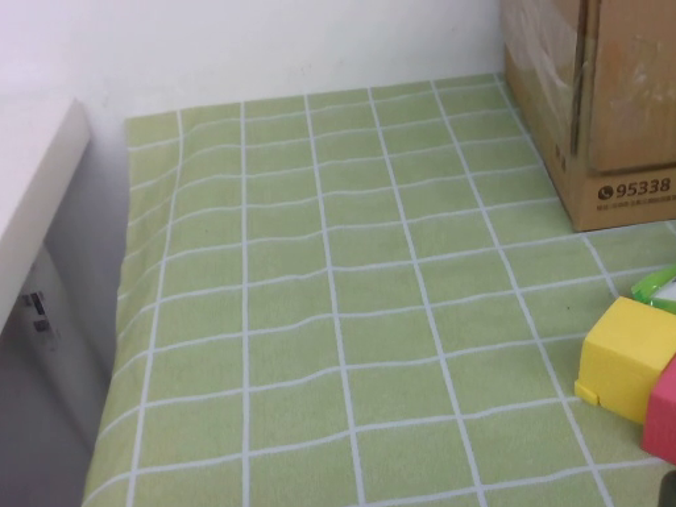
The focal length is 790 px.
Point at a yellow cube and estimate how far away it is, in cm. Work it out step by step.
Position in the image: (633, 343)
Edge pixels: (600, 405), (655, 308)
Span in the image = sqrt((655 - 600)**2 + (405 - 308)**2) = 112 px
True span ~ 5.0 cm
Depth = focal length * true span / span in the image = 790 * 5.0 / 112 = 35.3 cm
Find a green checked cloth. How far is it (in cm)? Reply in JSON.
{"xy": [348, 441], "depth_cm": 36.3}
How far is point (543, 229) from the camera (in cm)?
47.8
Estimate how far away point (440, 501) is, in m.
0.335
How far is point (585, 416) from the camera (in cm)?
36.4
